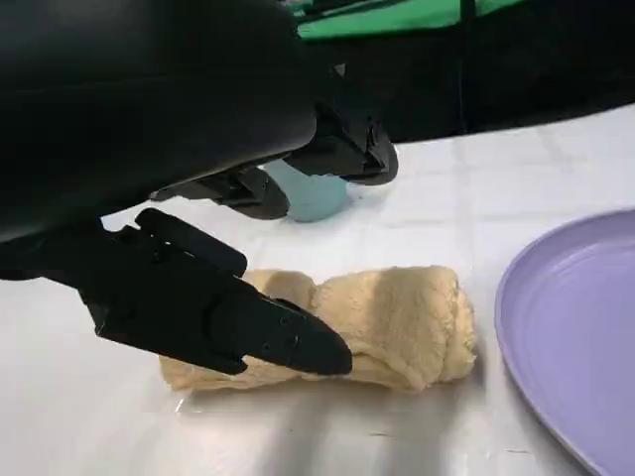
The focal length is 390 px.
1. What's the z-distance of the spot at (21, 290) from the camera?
Roughly 44.6 cm from the viewpoint.
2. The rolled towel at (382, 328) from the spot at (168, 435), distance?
14.4 cm or so.
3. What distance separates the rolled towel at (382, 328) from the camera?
The depth is 18.6 cm.
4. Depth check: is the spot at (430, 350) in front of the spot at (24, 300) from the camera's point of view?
yes
